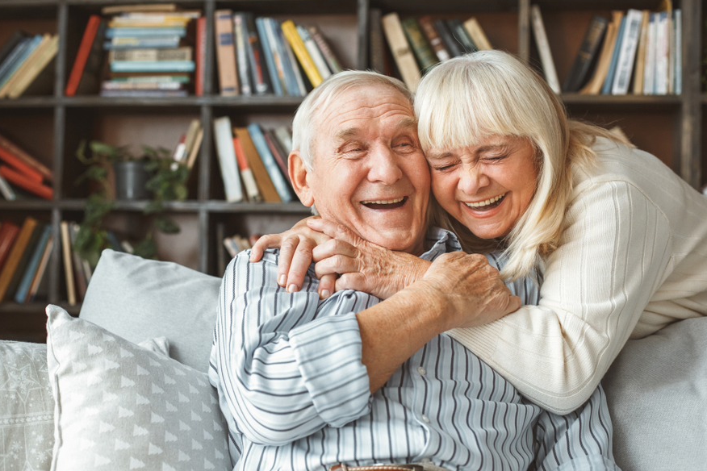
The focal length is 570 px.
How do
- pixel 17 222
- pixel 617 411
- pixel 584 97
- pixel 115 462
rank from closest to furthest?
pixel 115 462 → pixel 617 411 → pixel 584 97 → pixel 17 222

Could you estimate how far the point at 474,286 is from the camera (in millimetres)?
1124

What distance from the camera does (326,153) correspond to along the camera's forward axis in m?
1.32

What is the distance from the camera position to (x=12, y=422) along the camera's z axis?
100cm

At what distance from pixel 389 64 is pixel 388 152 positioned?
5.24 ft

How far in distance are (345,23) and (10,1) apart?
165 cm

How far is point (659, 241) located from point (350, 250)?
65 centimetres

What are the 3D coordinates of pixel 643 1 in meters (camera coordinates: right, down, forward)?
(1.31, -1.06, 2.58)

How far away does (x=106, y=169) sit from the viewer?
2.89 meters

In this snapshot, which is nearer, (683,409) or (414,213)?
(683,409)

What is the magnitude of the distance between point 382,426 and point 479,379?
25 centimetres

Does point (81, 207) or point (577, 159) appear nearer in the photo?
point (577, 159)

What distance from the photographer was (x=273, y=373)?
962 mm

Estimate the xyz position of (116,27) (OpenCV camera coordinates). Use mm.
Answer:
(-1154, -1016, 2789)

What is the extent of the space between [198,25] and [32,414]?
2.18 metres

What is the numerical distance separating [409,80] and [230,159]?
929mm

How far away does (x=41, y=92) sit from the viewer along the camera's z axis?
2.93m

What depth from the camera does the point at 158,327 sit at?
1350 millimetres

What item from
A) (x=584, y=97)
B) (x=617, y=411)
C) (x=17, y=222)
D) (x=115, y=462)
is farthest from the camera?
(x=17, y=222)

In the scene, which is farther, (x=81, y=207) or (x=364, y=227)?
(x=81, y=207)

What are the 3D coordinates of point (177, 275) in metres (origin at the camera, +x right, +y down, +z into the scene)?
(-0.45, 0.10, 1.47)

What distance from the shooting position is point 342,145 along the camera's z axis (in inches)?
51.2

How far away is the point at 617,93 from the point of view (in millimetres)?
2566
